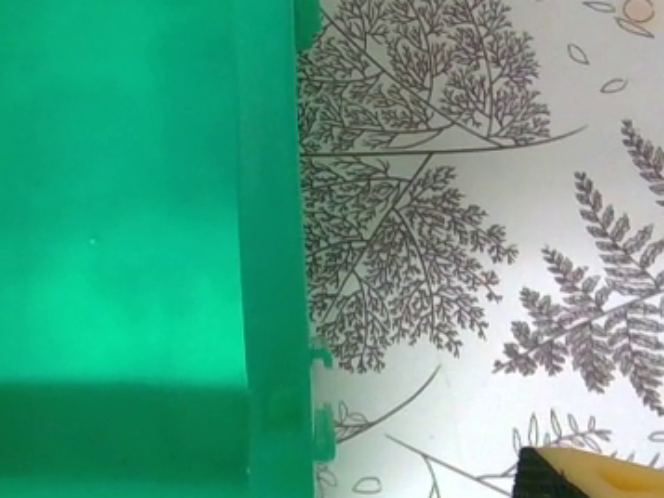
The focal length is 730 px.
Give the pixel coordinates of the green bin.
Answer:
[17,192]

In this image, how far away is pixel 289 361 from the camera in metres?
0.11

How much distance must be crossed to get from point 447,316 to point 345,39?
0.08m

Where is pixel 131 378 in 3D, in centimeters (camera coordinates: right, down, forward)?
(-5.4, 3.4, 19.0)

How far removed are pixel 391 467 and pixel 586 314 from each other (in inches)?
2.45

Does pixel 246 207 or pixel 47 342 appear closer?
pixel 246 207

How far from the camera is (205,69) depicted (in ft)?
0.65

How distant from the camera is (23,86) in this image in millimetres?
197

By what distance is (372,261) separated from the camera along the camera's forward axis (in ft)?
0.64

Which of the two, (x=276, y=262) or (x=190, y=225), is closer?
(x=276, y=262)

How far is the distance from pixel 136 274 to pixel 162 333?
0.02 meters

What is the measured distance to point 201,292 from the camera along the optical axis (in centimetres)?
19.2

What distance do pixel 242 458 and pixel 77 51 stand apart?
0.397 feet

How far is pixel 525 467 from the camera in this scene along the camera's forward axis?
9.6 centimetres

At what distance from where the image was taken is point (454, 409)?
0.19m

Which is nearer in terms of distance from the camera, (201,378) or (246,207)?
(246,207)

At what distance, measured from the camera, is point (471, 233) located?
19.4 cm

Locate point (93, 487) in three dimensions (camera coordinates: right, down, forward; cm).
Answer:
(-6.2, 6.2, 18.6)
